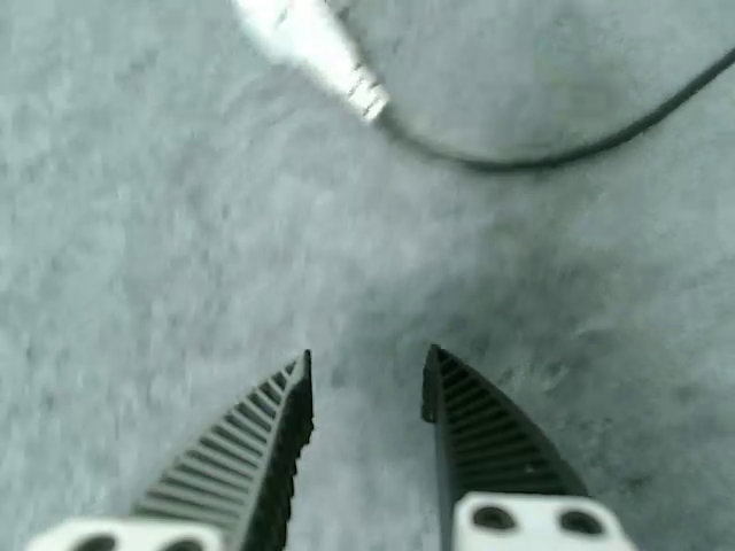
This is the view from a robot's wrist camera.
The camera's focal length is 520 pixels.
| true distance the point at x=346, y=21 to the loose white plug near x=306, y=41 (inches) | 0.5 |
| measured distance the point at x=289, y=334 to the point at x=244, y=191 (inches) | 1.6 |
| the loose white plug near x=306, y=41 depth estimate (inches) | 5.4 |
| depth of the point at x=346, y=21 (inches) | 5.4 |
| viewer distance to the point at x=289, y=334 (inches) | 5.5 |
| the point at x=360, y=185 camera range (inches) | 5.5 |
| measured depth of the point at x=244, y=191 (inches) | 5.5 |
